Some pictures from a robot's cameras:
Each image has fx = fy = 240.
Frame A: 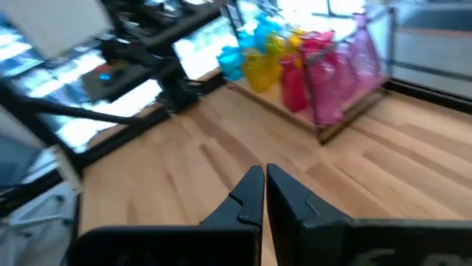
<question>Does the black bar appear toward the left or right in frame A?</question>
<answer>left</answer>
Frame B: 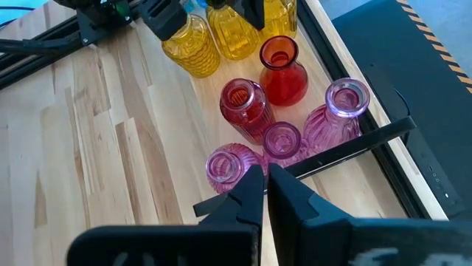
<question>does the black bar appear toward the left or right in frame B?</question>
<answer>right</answer>
